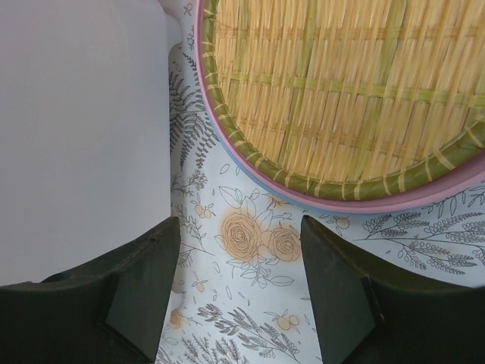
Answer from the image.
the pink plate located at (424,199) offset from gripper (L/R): Right by 8.7 cm
